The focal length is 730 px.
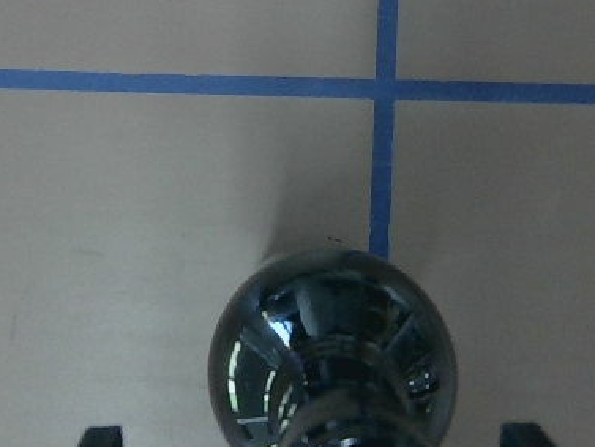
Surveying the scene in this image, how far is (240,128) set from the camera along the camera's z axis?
360mm

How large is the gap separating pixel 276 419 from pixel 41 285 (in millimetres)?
217

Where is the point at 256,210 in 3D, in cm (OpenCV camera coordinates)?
(-2.0, -0.6, 36.2)

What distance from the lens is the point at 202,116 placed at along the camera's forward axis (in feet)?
1.18

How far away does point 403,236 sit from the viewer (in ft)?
1.19

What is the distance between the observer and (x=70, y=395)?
1.195 ft

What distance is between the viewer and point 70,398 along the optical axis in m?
0.36

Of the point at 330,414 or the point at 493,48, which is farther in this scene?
the point at 493,48

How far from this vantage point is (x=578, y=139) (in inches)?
14.28

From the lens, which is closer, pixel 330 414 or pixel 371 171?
pixel 330 414

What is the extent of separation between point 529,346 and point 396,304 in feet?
0.61

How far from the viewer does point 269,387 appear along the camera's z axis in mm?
187

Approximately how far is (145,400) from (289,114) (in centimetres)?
15.9

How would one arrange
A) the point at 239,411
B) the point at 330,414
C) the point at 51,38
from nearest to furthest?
1. the point at 330,414
2. the point at 239,411
3. the point at 51,38

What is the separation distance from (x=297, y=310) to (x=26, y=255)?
0.711ft

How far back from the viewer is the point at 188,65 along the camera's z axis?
0.36 metres

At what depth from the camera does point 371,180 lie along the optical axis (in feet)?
1.19

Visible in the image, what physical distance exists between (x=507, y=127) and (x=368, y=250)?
9.1cm

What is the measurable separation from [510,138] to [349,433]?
10.80 inches

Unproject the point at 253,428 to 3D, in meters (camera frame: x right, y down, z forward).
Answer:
(-0.012, 0.053, 0.192)

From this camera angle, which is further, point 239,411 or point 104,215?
point 104,215

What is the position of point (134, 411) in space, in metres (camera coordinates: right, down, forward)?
(-0.081, 0.093, 0.365)

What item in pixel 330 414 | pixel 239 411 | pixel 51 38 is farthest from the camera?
pixel 51 38
